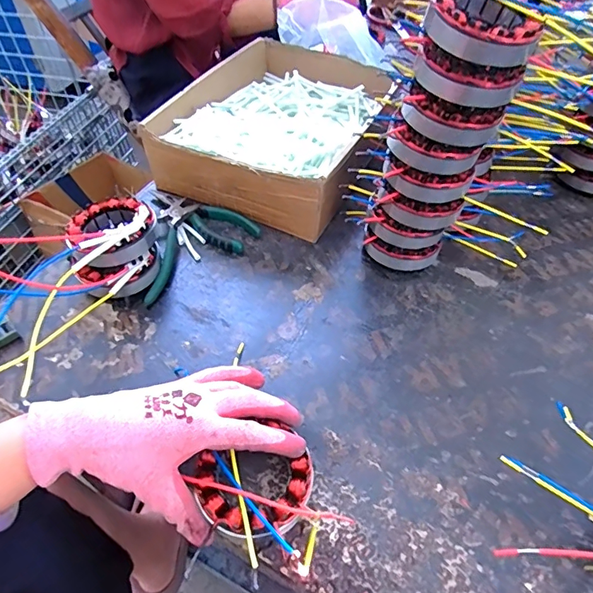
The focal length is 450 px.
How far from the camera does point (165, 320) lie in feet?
1.51

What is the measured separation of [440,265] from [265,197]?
0.707 ft

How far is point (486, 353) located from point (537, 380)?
5.0 cm

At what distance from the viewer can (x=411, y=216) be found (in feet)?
1.49

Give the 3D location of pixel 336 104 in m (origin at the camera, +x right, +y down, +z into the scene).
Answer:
(0.060, -0.289, 0.680)

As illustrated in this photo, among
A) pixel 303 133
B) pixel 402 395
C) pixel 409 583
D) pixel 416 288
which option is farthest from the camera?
pixel 303 133

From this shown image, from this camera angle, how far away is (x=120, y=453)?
11.33 inches

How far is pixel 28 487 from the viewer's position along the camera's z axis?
0.943 ft

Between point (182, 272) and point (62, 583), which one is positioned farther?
point (182, 272)

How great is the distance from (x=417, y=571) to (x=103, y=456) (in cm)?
23.0

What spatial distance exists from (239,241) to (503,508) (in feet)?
1.20

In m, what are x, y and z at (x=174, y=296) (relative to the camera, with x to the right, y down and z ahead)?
(-0.130, 0.000, 0.482)

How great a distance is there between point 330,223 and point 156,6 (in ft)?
2.16

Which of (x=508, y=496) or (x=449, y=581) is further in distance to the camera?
(x=508, y=496)

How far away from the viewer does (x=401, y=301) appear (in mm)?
488

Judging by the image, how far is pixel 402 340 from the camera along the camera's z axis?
453mm

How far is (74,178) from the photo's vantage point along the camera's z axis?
1073mm

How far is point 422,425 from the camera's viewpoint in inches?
15.49

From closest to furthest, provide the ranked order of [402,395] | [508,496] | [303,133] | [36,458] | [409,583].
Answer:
[36,458] → [409,583] → [508,496] → [402,395] → [303,133]

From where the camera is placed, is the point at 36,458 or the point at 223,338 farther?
the point at 223,338

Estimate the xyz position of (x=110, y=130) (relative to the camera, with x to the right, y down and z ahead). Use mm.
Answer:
(-516, -460, 1252)

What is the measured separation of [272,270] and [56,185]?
787mm

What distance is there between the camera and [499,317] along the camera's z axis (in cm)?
47.5
